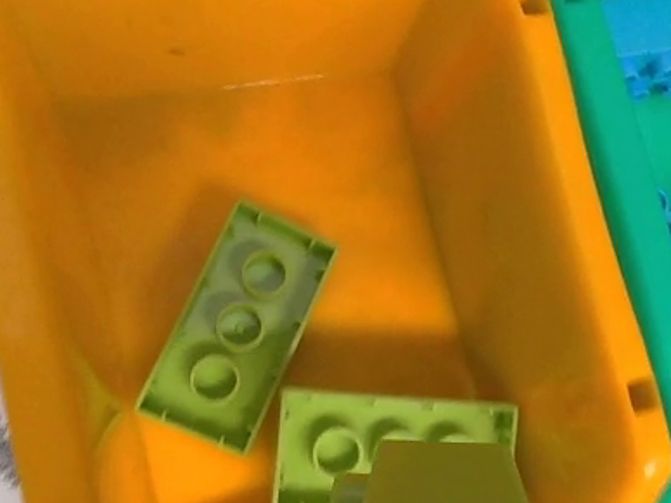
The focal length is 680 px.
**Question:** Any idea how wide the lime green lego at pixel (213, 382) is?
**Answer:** 1.2 in

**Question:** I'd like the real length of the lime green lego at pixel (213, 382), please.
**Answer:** 2.5 in

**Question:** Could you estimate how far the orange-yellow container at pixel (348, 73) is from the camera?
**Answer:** 8.2 in

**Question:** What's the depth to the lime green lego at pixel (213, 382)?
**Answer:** 7.2 in

